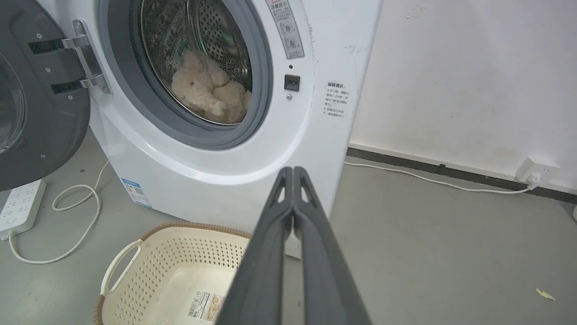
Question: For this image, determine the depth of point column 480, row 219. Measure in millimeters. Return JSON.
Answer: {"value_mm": 712}

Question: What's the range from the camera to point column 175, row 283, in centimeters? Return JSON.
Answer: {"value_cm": 54.1}

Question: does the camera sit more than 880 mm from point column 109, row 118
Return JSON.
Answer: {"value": false}

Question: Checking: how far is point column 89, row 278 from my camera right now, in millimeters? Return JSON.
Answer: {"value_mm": 546}

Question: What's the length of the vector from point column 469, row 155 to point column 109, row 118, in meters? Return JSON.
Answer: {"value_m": 1.113}

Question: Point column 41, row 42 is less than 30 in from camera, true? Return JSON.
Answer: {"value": true}

